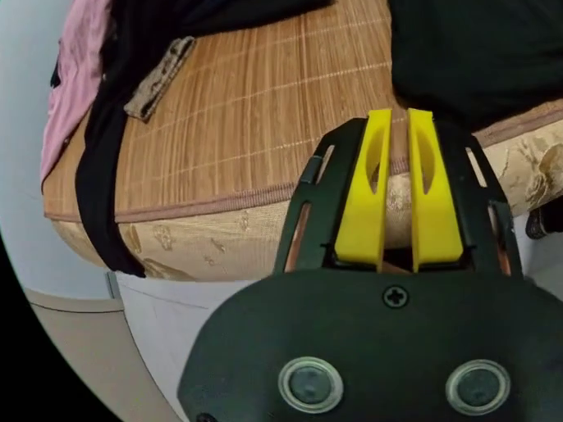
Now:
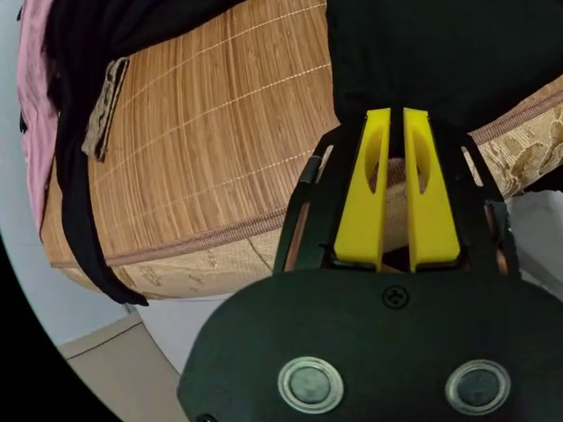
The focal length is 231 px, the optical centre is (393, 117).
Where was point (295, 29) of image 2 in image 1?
[362, 35]
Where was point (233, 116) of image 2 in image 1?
[301, 94]
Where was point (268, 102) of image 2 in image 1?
[335, 86]
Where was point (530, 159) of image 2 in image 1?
[555, 158]
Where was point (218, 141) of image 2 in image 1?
[283, 112]
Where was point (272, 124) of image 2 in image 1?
[336, 102]
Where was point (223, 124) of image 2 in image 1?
[290, 99]
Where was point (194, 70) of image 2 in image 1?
[267, 55]
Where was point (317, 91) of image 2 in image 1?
[378, 82]
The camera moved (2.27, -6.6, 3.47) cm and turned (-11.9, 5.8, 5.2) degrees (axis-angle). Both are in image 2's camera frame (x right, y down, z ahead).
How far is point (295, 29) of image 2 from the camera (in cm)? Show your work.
Match in image 1: (362, 35)
Lens distortion: too large to triangulate
Depth by eye ≈ 22.6 cm
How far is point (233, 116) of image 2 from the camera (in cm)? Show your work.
Match in image 1: (301, 94)
Lens distortion: too large to triangulate
Depth by eye ≈ 19.7 cm
